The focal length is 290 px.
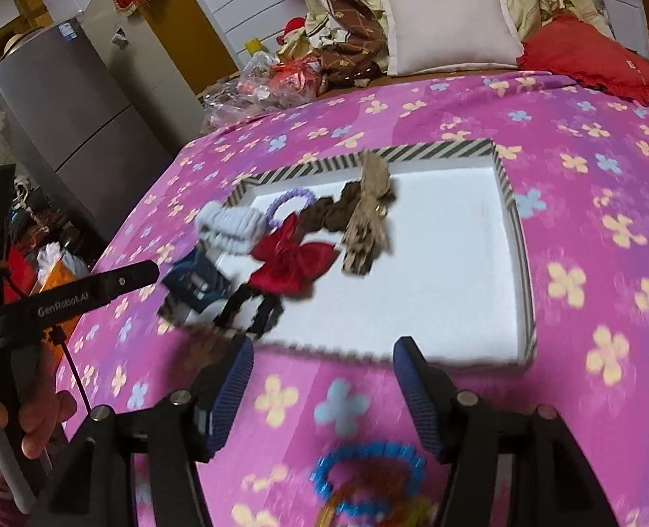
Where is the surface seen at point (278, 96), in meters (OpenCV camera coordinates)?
(-0.139, -0.519, 0.783)

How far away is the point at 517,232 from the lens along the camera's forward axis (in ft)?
0.573

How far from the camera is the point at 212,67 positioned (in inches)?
41.81

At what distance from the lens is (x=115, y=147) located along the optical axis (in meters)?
1.027

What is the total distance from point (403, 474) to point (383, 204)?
24.1 centimetres

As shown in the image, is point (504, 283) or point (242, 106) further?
point (242, 106)

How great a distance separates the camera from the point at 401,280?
0.739ft

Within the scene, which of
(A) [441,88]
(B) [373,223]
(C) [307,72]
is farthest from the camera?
(C) [307,72]

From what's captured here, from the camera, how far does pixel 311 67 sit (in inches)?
30.07

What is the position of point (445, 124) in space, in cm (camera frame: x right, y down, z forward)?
(17.1, -19.6, 35.0)

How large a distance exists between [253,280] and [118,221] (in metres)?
1.255

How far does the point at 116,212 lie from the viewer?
1080 millimetres

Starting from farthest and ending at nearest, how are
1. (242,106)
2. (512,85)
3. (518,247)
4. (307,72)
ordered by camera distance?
(242,106), (307,72), (512,85), (518,247)

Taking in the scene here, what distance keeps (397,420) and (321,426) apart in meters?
0.052

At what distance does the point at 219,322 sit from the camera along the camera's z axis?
0.858 ft

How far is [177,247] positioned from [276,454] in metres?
0.361

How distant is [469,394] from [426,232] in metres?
0.186

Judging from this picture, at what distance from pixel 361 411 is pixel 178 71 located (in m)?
1.690

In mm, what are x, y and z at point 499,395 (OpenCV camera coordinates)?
(108, 81, 141)

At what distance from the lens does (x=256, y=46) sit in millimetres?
908

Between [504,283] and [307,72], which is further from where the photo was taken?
[307,72]

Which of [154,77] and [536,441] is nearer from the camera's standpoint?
[536,441]

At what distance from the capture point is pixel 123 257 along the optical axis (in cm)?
53.5
